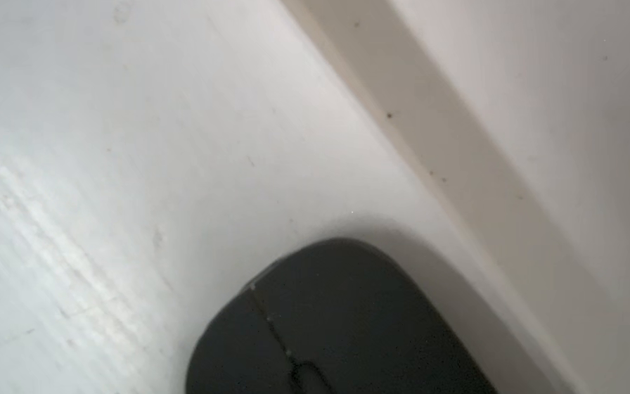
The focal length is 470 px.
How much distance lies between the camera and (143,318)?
0.368 ft

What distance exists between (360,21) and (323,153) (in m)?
0.03

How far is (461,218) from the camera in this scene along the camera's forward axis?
11.2 centimetres

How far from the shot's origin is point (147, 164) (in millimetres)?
109

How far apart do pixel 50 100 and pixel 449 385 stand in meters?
0.10

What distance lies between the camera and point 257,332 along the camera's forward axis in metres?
0.10

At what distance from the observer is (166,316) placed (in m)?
0.11

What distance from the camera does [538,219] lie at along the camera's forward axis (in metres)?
0.11

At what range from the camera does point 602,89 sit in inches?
4.33

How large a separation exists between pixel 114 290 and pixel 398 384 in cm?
6.6

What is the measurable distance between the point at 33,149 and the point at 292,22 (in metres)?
0.06

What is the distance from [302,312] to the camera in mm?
100

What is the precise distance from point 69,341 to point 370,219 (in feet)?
0.24

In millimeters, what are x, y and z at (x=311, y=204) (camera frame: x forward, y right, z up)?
(111, 0, -1)

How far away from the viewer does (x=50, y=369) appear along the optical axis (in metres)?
0.11

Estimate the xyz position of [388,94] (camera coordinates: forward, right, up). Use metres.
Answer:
(0.109, 0.017, 0.022)

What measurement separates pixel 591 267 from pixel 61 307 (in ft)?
0.41

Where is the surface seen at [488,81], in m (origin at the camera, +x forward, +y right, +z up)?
(0.109, 0.041, 0.026)
